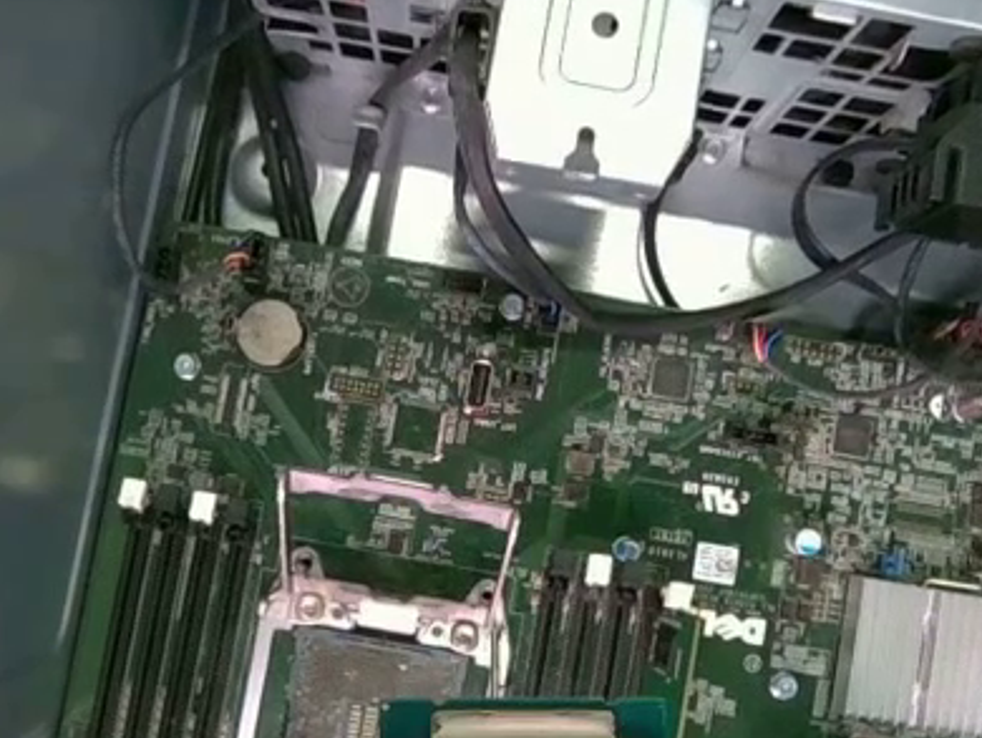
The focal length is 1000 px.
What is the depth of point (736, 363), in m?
0.307
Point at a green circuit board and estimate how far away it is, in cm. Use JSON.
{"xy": [741, 497], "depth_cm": 30.4}
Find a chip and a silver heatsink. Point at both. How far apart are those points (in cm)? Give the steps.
Chip: at (854, 429), depth ≈ 30.6 cm
Silver heatsink: at (920, 648), depth ≈ 29.2 cm
Gap in the image plane ≈ 6.6 cm
Depth gap = 30.6 - 29.2 = 1.4 cm
Total distance = sqrt(gap in the image plane^2 + depth gap^2) = sqrt(6.6^2 + 1.4^2) = 6.7 cm
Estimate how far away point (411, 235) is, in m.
0.323
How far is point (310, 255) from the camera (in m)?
0.308
